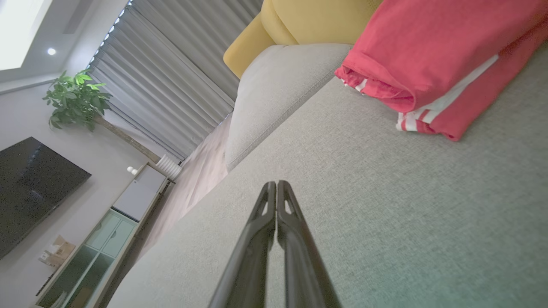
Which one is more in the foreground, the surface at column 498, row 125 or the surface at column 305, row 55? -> The surface at column 498, row 125.
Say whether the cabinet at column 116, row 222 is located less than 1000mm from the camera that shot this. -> No.
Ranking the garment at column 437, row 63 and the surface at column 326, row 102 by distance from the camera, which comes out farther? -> The surface at column 326, row 102.
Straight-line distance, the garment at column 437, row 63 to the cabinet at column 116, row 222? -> 2622mm.
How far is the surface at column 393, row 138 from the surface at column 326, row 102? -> 174mm.
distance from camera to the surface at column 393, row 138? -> 193mm.
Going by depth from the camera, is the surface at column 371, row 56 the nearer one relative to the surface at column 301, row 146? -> Yes.
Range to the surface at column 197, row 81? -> 3343mm.
